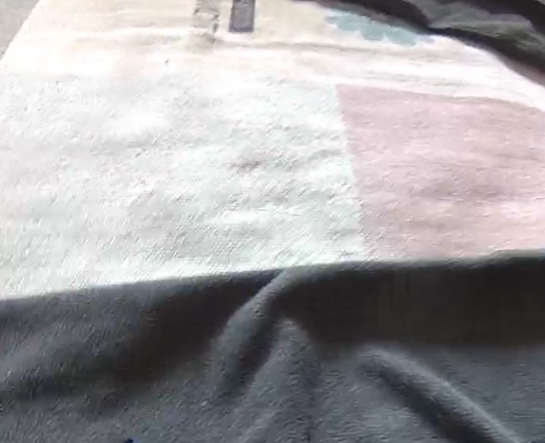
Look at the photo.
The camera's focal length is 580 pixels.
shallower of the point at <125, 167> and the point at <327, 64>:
The point at <125, 167>
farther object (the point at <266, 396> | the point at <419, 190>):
The point at <419, 190>
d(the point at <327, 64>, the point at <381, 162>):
0.079 meters
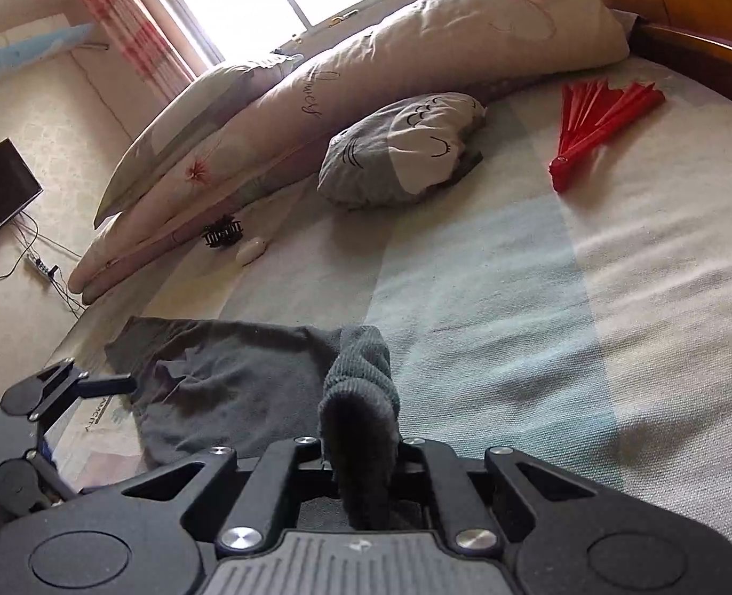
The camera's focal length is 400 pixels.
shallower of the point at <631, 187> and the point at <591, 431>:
The point at <591, 431>
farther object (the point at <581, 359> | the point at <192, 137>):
The point at <192, 137>
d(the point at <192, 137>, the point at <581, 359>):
0.971 meters
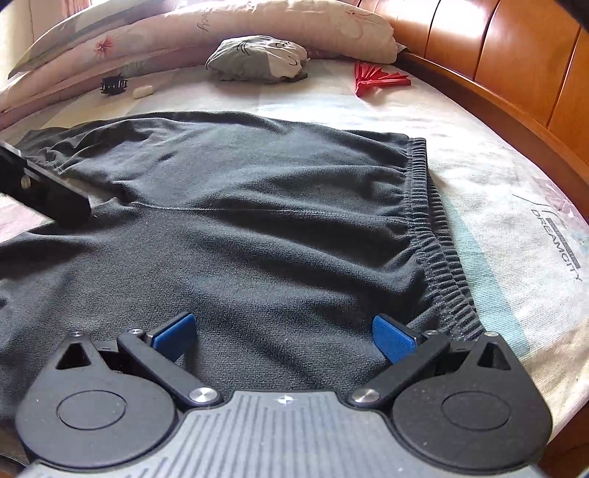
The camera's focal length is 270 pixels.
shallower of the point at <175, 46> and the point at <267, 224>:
The point at <267, 224>
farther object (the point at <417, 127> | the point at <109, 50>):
The point at <109, 50>
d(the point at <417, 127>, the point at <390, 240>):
0.278 meters
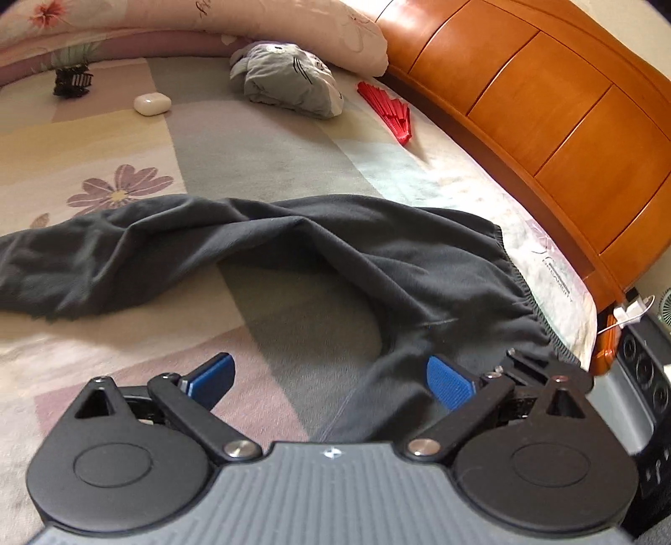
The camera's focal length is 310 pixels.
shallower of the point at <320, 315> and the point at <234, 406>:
The point at <234, 406>
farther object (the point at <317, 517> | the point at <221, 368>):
The point at <221, 368>
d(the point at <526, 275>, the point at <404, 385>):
0.358 meters
